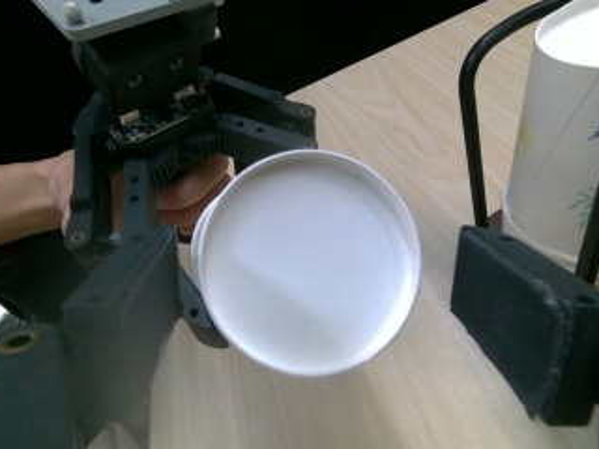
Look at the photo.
I need the width of the white paper cup at (306, 251). Measure in inches. Just the number. 2.1
What is the depth value of the white paper cup at (306, 251), in inches? Just the number. 3.8
